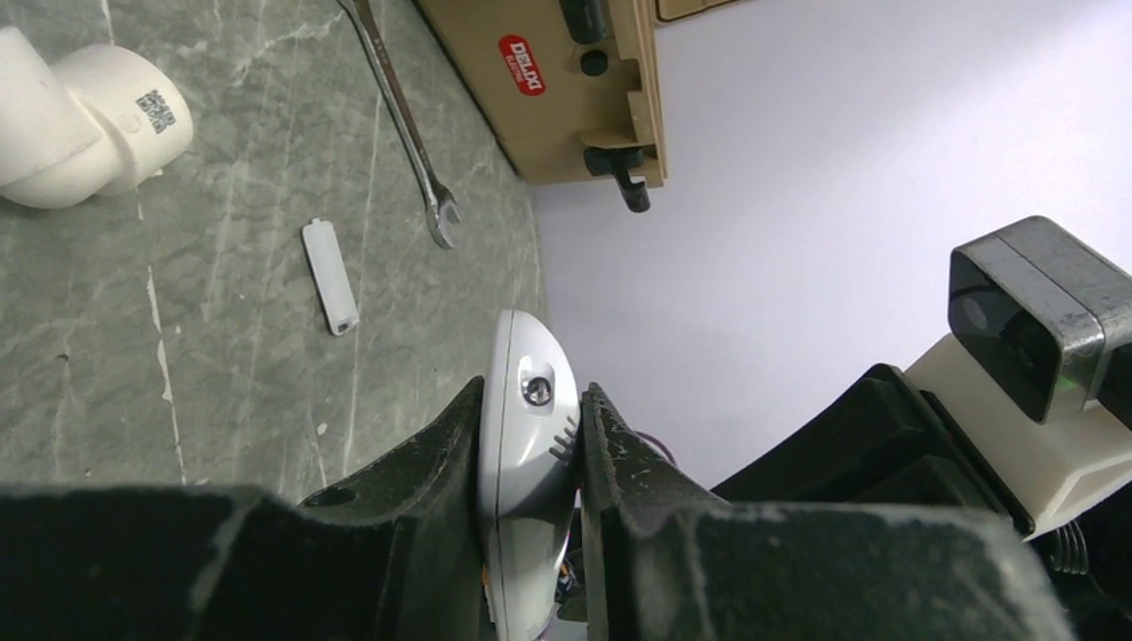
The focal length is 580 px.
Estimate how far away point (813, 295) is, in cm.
74.3
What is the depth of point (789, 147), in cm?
73.6
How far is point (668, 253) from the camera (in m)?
0.777
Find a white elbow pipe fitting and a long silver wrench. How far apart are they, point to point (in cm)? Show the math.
White elbow pipe fitting: at (96, 120), depth ≈ 16.1 cm
Long silver wrench: at (438, 196), depth ≈ 45.6 cm
Offset in the image plane ≈ 5.4 cm
Depth offset = 45.6 - 16.1 = 29.5 cm
Distance = sqrt(offset in the image plane^2 + depth offset^2) = sqrt(5.4^2 + 29.5^2) = 30.0 cm
